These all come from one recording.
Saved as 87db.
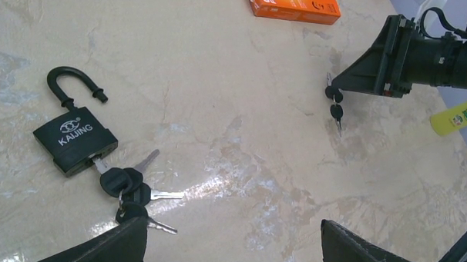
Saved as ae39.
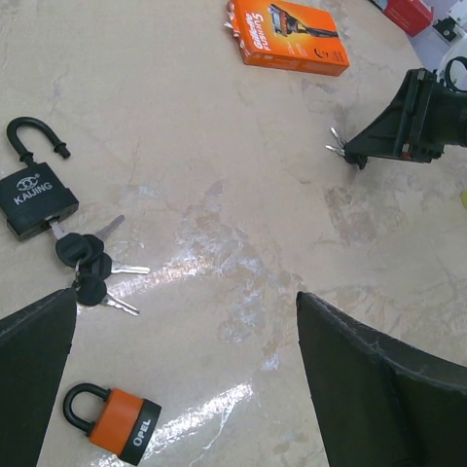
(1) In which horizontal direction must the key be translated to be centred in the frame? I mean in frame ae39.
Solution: Right.
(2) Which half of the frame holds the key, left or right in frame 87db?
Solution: Left.
